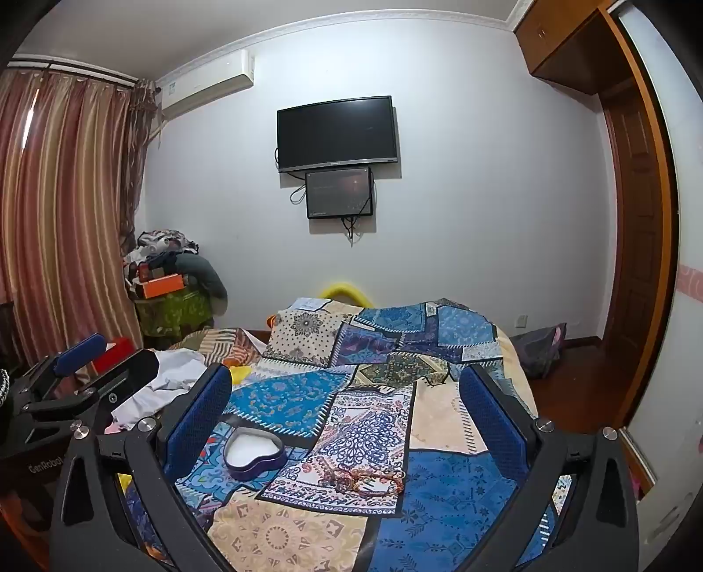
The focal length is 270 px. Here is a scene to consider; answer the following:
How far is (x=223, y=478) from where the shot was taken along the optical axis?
1.048 feet

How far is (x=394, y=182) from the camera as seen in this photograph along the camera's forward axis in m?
1.526

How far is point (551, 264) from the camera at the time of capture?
144.6 centimetres

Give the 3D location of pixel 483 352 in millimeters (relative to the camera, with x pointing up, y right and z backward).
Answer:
(-184, 421, -723)

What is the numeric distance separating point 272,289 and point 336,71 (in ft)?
5.211

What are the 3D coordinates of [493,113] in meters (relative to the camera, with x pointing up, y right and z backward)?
(1.150, 0.975, -1.277)

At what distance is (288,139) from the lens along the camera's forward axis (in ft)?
4.907

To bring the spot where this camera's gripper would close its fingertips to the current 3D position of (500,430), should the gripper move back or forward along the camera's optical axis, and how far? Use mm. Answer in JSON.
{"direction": "back", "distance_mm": 55}

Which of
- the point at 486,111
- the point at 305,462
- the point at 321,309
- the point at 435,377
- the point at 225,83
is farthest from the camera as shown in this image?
the point at 225,83

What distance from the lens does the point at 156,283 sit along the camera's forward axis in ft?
4.650

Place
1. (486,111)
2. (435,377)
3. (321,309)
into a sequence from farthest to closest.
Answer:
1. (486,111)
2. (321,309)
3. (435,377)

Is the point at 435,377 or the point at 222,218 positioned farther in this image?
the point at 222,218

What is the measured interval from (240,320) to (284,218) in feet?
2.742

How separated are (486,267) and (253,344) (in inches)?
56.29

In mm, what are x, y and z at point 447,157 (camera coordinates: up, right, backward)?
(814, 641, -1423)

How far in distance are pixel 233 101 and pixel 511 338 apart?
8.582 ft

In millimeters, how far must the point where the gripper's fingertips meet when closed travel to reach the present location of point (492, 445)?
78

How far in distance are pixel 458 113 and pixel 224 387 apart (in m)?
1.859

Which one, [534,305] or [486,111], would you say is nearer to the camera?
[486,111]

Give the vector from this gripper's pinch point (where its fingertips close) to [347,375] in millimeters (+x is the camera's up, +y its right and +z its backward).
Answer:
(-176, 12, -532)

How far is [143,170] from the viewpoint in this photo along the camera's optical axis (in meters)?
1.768

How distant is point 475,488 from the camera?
0.804 feet

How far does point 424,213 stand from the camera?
5.056ft

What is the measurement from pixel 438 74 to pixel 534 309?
67.50 inches

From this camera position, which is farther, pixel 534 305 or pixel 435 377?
pixel 534 305

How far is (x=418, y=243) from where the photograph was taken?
1597 millimetres

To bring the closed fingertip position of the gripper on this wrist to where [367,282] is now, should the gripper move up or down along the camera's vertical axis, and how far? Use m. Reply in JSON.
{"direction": "up", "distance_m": 0.093}
